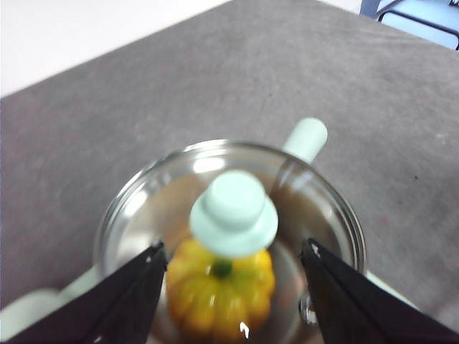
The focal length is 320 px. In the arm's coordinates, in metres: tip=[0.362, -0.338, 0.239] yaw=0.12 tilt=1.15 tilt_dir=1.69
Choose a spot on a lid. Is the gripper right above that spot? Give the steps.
Lid: pixel (234, 215)
Going straight down, the gripper lands at: (239, 340)
Gap right in the image: about -0.001 m
Gap up in the image: about 0.035 m
Image right, in the arm's axes = (cos(yaw), sin(yaw)) = (cos(0.12), sin(0.12)) = (0.993, 0.120)
Image up, in the arm's axes = (-sin(yaw), cos(yaw)) = (-0.120, 0.993)
Move = gap right * image right + gap up * image up = -0.001 * (0.993, 0.120) + 0.035 * (-0.120, 0.993) = (-0.005, 0.035) m
New position = tip + move = (0.362, -0.338) + (-0.005, 0.035) = (0.357, -0.303) m
Length of the move = sqrt((-0.005)^2 + 0.035^2) = 0.035 m
Lined up (within 0.02 m)? 0.035 >= 0.02, so no
